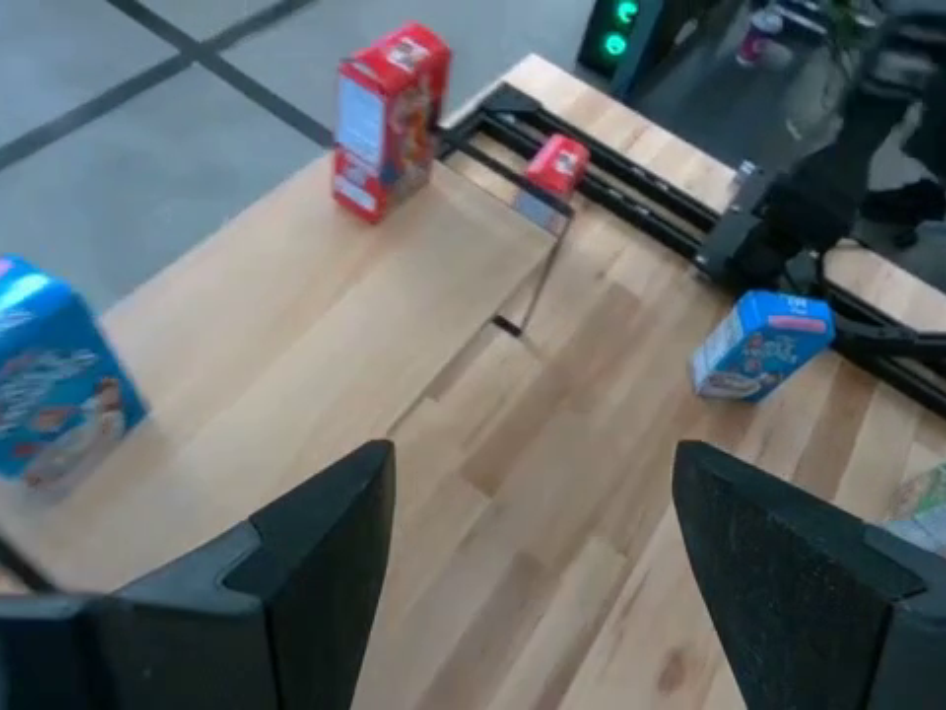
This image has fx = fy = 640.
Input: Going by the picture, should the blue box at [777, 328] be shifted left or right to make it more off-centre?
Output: right
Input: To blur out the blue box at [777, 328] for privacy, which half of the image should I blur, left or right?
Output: right
